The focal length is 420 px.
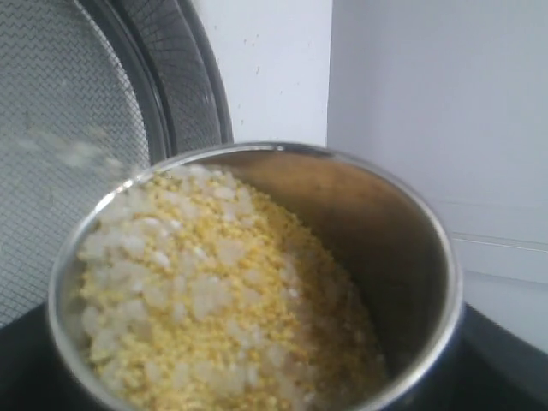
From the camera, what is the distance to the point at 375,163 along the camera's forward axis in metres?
0.855

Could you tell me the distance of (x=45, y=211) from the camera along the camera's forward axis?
0.587 feet

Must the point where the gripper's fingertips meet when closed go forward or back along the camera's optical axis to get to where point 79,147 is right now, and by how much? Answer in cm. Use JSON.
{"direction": "forward", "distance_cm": 7.6}

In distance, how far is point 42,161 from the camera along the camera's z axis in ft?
0.592

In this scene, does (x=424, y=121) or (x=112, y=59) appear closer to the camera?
(x=112, y=59)

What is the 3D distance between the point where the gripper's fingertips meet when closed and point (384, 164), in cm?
76.2

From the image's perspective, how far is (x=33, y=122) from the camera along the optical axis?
18.2 cm

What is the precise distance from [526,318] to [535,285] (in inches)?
2.34

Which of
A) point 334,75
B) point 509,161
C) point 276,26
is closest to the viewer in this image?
point 276,26

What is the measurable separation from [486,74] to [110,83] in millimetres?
715

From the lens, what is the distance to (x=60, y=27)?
0.194 metres

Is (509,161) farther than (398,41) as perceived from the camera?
No

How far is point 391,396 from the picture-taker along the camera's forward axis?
0.196 ft

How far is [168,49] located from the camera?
7.82 inches

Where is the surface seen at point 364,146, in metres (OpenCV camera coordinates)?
(0.187, -0.083, 0.865)

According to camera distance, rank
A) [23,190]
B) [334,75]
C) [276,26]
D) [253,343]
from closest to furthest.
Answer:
1. [253,343]
2. [23,190]
3. [276,26]
4. [334,75]

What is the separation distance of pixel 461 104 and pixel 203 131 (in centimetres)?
68.3

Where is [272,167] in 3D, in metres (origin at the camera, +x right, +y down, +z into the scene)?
(0.000, -0.005, 0.114)

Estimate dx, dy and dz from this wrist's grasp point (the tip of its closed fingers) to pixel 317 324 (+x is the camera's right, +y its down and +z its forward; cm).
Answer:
(0.9, -0.4, -3.5)

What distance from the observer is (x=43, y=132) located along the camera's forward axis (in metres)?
0.184

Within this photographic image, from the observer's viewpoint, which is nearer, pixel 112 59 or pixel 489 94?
pixel 112 59

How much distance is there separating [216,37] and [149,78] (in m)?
0.096

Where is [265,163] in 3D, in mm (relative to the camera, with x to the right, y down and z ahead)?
(-2, -6, 113)

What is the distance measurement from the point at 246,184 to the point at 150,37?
119 millimetres

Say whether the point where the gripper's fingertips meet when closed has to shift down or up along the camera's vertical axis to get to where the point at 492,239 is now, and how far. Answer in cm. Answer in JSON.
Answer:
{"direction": "down", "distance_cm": 5.9}

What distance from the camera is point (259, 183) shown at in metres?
0.117

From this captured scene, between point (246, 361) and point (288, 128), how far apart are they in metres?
0.322
